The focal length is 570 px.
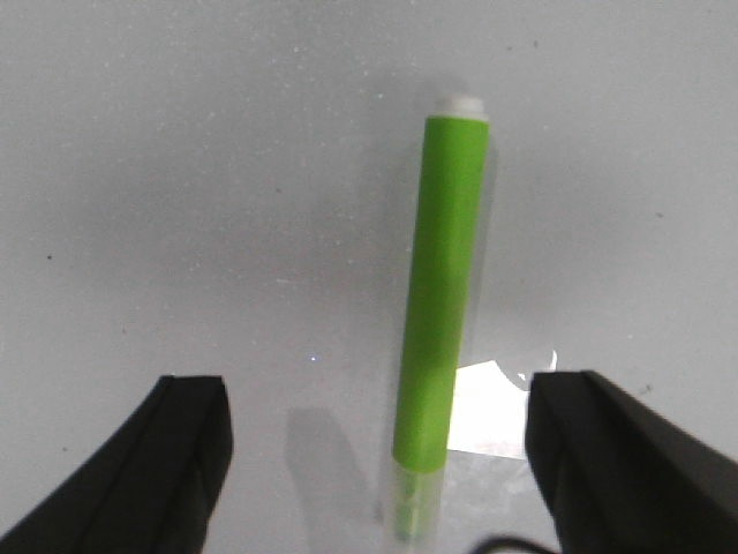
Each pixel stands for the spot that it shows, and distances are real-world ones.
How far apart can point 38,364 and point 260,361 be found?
0.217ft

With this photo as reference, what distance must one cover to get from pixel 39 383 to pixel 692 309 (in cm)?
18.5

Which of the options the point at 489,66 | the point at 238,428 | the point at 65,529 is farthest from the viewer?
the point at 238,428

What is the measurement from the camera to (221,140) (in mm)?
153

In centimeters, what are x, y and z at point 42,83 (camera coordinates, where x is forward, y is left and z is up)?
(15.4, 8.7, 4.9)

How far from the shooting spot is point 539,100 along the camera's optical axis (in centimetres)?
14.6

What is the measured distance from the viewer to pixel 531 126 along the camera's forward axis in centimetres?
14.7

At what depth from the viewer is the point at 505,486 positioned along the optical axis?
164mm

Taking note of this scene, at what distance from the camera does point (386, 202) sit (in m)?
0.15

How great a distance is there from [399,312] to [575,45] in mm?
82

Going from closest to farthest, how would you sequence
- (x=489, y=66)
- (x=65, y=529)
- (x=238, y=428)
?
(x=65, y=529) → (x=489, y=66) → (x=238, y=428)

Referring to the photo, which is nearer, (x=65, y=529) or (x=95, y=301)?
(x=65, y=529)

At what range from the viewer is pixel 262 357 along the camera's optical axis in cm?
16.3

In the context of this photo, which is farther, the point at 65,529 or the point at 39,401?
the point at 39,401

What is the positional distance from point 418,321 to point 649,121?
7.7 centimetres

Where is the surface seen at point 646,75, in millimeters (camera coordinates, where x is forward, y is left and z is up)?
(143, -70, 47)

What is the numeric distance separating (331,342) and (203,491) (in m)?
0.07

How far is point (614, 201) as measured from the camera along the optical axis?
14.9 centimetres

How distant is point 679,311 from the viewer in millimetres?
152

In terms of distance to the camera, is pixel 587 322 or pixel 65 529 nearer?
pixel 65 529

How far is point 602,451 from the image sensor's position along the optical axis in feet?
0.28

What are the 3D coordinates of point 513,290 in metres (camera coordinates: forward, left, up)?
(0.155, -0.040, -0.007)
